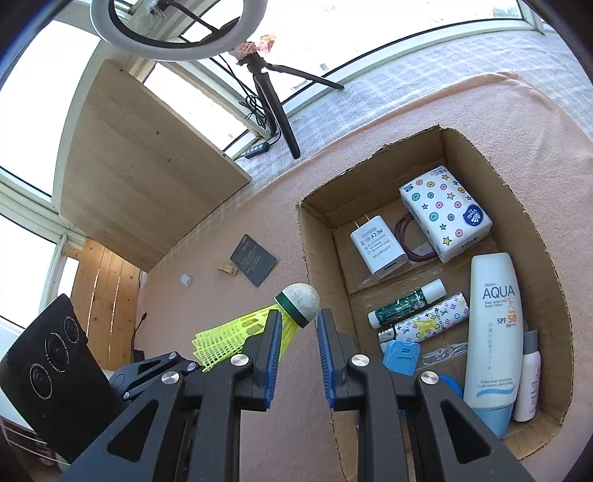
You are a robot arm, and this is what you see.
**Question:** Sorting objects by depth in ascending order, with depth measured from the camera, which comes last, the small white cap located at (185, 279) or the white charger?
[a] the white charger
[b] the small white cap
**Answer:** b

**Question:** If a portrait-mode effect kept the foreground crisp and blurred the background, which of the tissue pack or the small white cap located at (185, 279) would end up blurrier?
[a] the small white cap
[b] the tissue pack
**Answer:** a

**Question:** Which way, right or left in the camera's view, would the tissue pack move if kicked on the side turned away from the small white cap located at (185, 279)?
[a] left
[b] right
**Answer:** a

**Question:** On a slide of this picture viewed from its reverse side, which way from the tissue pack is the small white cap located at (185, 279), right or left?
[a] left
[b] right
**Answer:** b

